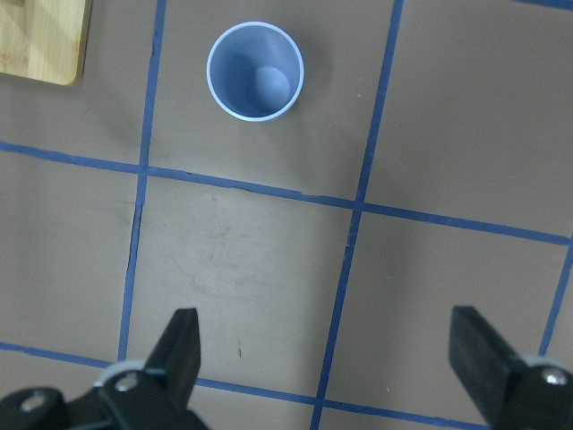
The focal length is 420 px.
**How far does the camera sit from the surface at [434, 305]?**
Close to 18.6 in.

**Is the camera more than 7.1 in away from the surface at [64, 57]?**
Yes

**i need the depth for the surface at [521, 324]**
18.6 in from the camera.

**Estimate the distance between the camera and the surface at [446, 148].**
About 17.5 in.

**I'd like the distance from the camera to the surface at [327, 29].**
Close to 16.9 in.

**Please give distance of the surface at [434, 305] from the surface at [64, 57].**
About 18.8 in apart.

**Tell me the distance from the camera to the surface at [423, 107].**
17.3 in, roughly.

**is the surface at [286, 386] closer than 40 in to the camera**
Yes

